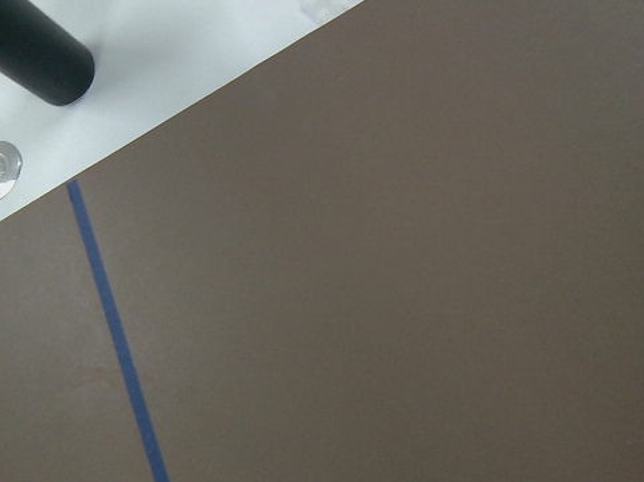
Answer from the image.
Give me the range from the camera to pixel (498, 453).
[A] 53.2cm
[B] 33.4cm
B
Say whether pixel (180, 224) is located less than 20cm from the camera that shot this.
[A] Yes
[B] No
B
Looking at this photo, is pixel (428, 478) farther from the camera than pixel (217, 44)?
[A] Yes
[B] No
B
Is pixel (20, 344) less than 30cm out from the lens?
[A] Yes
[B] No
B
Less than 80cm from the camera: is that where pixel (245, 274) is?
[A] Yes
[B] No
A
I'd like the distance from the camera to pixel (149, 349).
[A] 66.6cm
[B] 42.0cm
B
